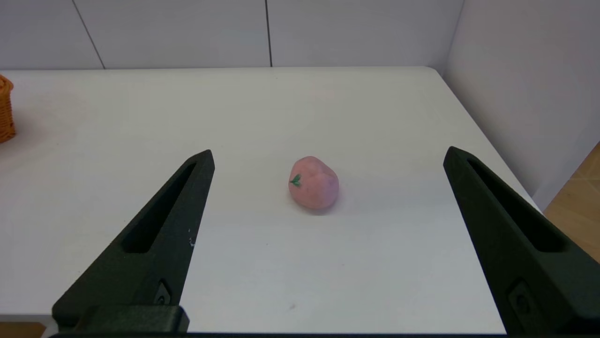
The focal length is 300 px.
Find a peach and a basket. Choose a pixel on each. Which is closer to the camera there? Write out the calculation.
Peach: pixel (313, 183), depth ≈ 30.9 cm
Basket: pixel (6, 111), depth ≈ 45.1 cm
Compare the depths: 30.9 < 45.1
Answer: peach
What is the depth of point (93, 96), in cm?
58.9
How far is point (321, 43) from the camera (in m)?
0.633
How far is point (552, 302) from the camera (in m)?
0.067
